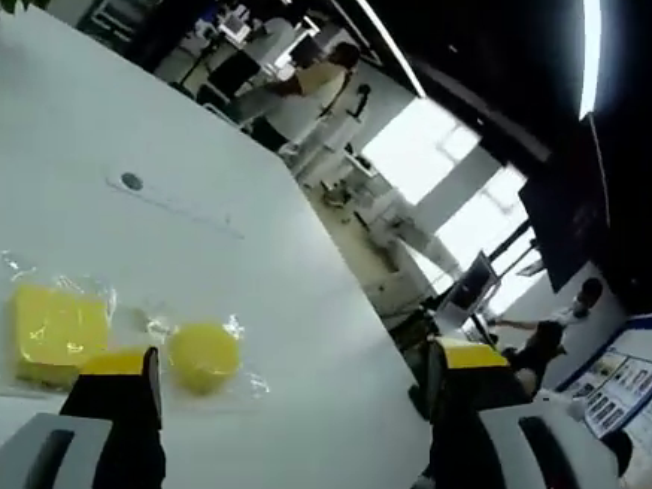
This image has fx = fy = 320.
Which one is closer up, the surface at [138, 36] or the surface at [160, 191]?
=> The surface at [160, 191].
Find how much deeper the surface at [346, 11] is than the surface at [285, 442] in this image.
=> 14.7 ft.
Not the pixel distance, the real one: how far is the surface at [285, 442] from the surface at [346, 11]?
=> 21.3 ft.
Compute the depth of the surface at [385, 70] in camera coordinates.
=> 20.1 ft.
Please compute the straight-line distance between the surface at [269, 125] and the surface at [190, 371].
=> 6.7 ft.
